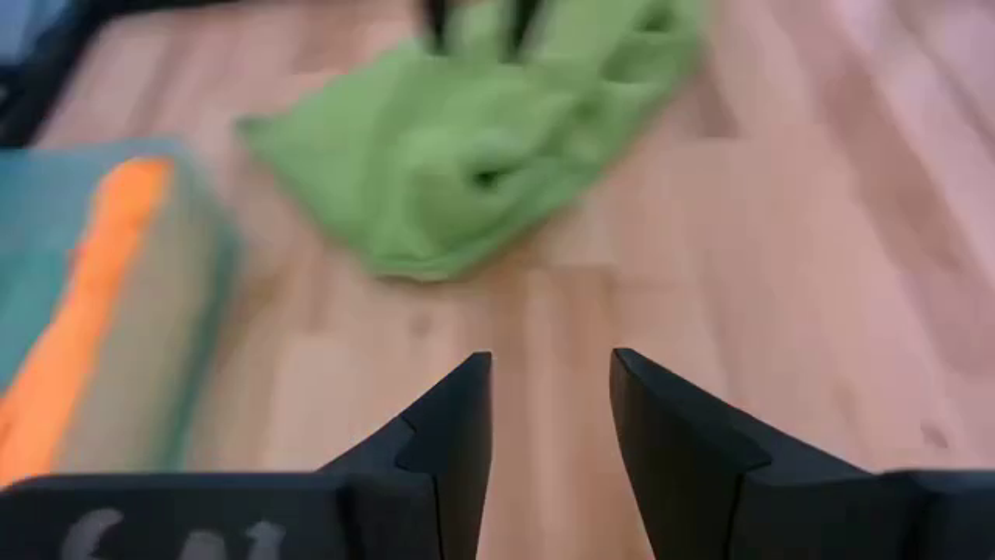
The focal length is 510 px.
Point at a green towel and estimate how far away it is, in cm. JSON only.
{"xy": [432, 153], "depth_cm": 26.4}
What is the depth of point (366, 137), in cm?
32.7
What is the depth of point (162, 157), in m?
0.261
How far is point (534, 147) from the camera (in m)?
0.290
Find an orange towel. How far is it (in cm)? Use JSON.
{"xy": [42, 395], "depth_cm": 21.4}
